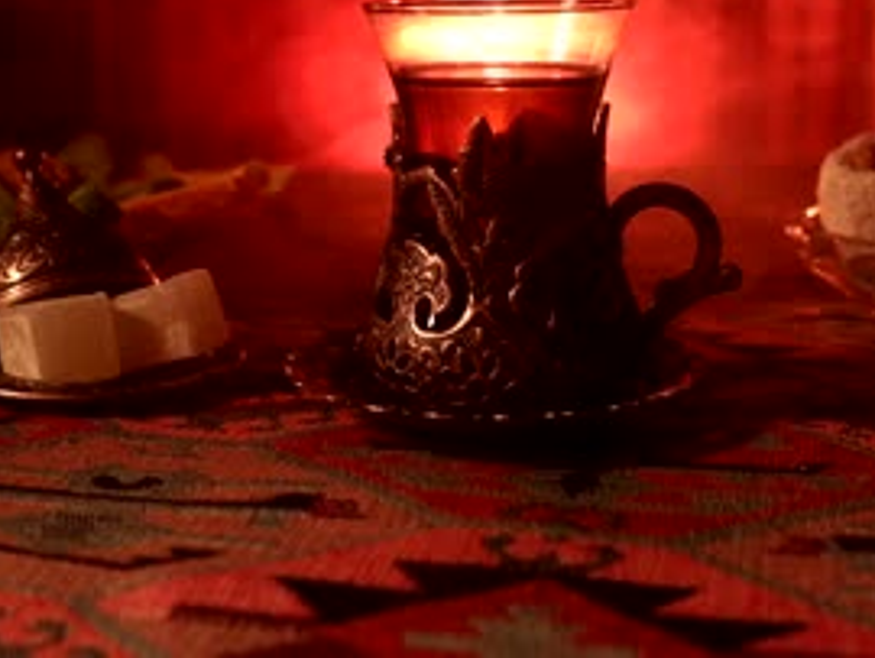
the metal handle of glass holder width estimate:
1.2 in.
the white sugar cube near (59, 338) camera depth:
26.5 in.
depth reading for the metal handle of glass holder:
25.3 in.
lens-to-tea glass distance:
24.9 in.
